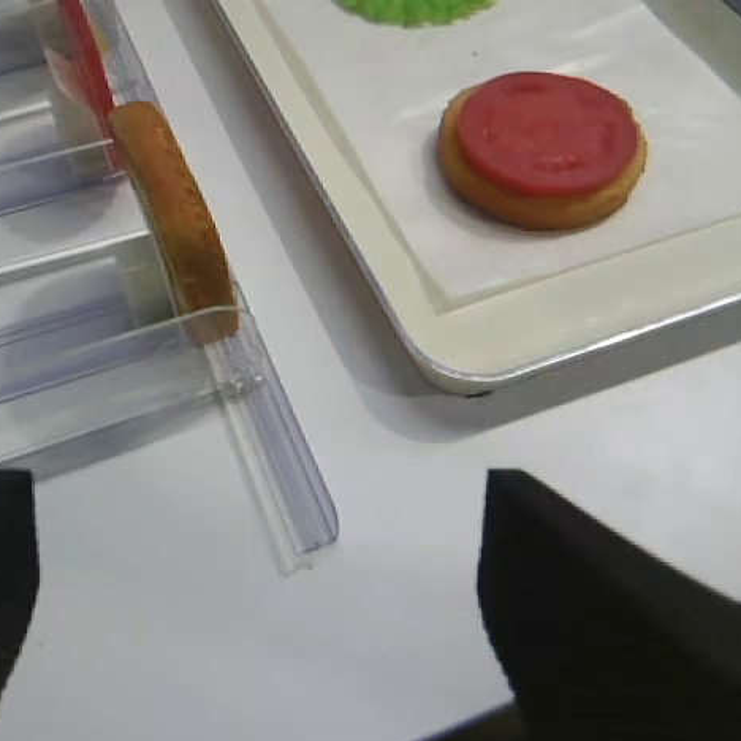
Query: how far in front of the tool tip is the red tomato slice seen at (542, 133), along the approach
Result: 11.1 inches
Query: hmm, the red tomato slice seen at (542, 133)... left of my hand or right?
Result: right
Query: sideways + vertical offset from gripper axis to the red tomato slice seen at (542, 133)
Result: 5.5 inches right and 1.1 inches up
